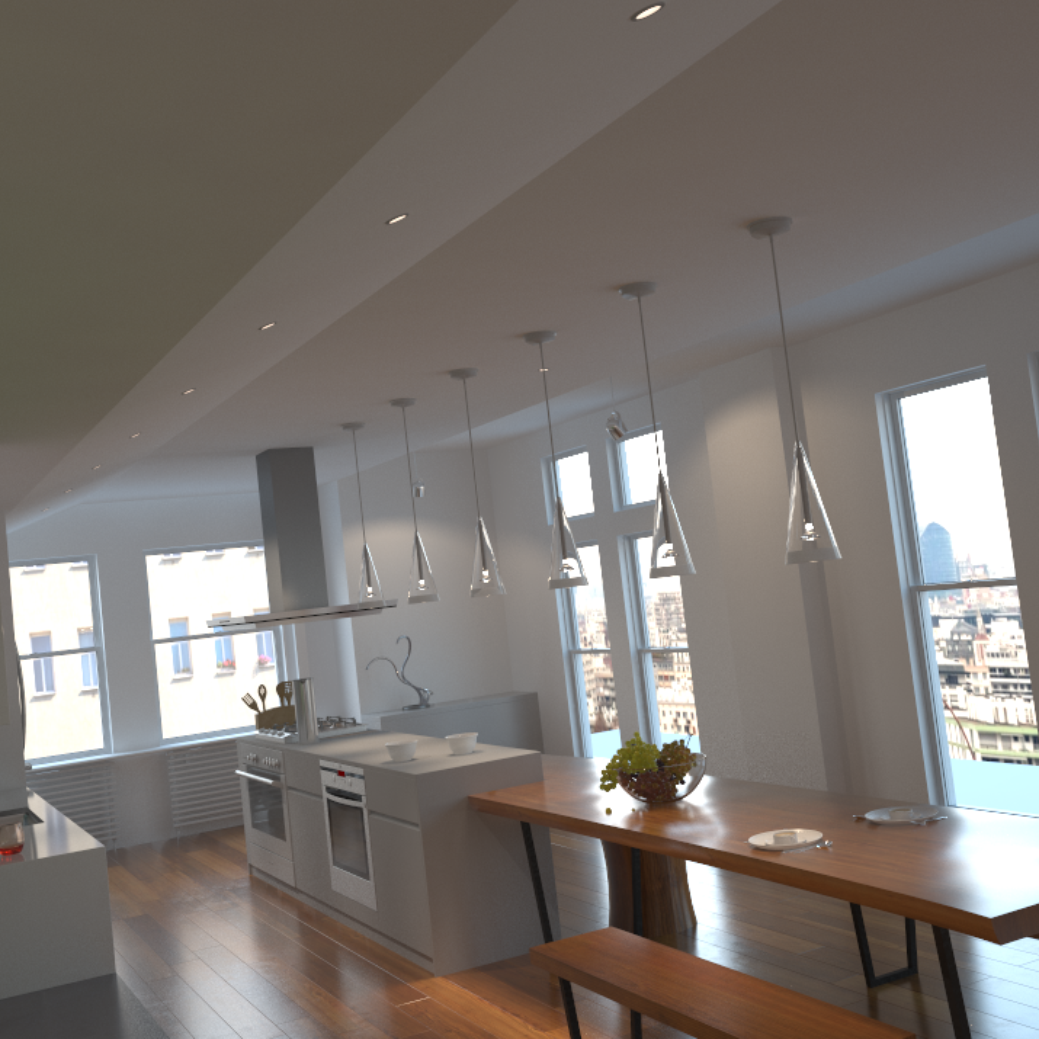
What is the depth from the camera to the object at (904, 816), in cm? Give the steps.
Opposite edges: (863, 815), (944, 815)
Real size across the view: about 25.3 cm
Size in the image = 944 - 863 = 81 px
Focal length: about 1290 px
Distance from the camera = focal length * real size / size in the image = 1290 * 25.3 / 81 = 402.9 cm
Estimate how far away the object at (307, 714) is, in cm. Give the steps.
Opposite edges: (302, 677), (308, 742)
Real size across the view: about 36.3 cm
Size in the image = sqrt((308 - 302)^2 + (742 - 677)^2) = 65 px
Distance from the camera = focal length * real size / size in the image = 1290 * 36.3 / 65 = 720.4 cm
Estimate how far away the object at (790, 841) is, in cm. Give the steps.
Opposite edges: (748, 842), (823, 836)
Real size across the view: about 22.8 cm
Size in the image = sqrt((823 - 748)^2 + (842 - 836)^2) = 75 px
Distance from the camera = focal length * real size / size in the image = 1290 * 22.8 / 75 = 392.2 cm
